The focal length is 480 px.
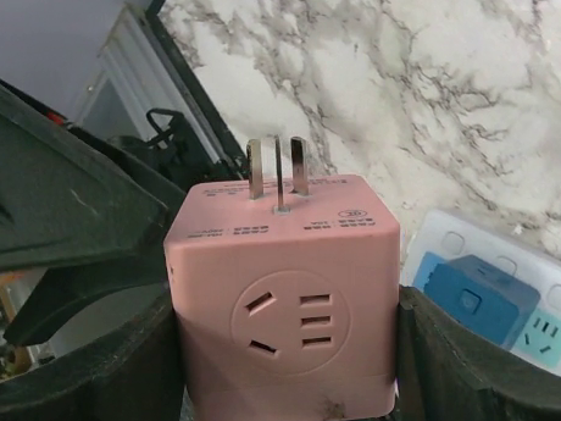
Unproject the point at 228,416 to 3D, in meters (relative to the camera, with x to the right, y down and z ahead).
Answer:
(-0.014, 0.056, 0.130)

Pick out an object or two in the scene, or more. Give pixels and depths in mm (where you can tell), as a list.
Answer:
- prongs (278, 169)
- pink plug (287, 313): 120 mm

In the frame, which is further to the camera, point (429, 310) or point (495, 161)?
point (495, 161)

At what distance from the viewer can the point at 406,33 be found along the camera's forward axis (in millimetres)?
413

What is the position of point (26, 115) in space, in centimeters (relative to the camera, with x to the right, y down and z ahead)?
(-5.8, -2.2, 11.5)

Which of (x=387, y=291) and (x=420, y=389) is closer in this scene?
(x=420, y=389)

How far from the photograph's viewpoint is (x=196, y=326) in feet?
0.397

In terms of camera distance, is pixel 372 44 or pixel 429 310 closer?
pixel 429 310

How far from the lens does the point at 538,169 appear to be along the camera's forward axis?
13.55 inches

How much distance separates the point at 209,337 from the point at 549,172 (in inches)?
12.33

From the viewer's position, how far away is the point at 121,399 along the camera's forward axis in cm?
7.9

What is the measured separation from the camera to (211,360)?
12.4 cm

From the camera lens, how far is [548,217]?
0.340 m

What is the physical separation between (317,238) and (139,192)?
0.042 m

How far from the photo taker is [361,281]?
0.119 metres

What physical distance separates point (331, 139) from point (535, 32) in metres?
0.196

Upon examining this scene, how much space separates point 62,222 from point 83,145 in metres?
0.019

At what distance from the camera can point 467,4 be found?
14.90 inches
